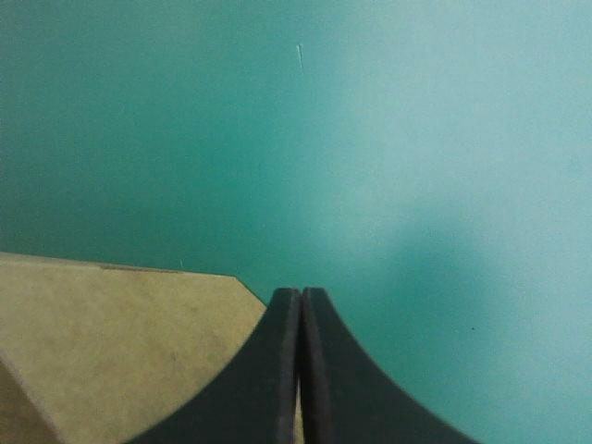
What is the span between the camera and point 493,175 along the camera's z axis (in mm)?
250

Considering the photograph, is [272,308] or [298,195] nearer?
[272,308]

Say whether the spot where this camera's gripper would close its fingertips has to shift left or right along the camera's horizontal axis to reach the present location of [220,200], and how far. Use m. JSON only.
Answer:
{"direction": "left", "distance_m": 0.050}

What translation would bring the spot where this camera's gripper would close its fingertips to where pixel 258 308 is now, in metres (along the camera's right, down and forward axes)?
(-0.022, 0.030, 0.142)

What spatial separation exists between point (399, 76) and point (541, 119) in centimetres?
7.9

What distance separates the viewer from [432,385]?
25.3 cm

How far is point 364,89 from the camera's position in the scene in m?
0.273

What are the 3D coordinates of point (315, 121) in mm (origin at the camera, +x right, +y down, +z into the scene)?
(13, -49, 281)

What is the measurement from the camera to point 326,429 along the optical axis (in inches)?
2.48

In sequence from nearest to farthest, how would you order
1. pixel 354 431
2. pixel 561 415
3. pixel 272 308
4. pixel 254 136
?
pixel 354 431, pixel 272 308, pixel 561 415, pixel 254 136

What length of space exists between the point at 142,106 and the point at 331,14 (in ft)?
0.466

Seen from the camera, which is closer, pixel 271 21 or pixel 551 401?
pixel 551 401

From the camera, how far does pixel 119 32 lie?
327 millimetres

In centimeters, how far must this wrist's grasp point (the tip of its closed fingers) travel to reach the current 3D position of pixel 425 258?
15.3

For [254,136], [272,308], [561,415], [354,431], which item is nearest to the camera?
[354,431]

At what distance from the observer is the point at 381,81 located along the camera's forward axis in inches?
10.64

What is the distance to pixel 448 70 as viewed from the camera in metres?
0.260

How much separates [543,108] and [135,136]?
0.832ft

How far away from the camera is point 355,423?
6.4 centimetres

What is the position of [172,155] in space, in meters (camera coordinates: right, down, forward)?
(-0.083, -0.030, 0.309)

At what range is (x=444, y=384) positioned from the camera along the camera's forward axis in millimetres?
251

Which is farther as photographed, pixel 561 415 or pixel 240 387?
pixel 561 415

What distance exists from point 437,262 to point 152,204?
0.618ft

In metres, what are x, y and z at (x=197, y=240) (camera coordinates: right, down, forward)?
(-0.064, 0.027, 0.301)

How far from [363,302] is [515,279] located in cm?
8.2

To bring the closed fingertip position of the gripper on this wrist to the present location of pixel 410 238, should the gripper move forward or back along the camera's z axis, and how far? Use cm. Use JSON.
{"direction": "forward", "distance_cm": 13.9}

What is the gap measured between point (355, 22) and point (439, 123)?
0.080 m
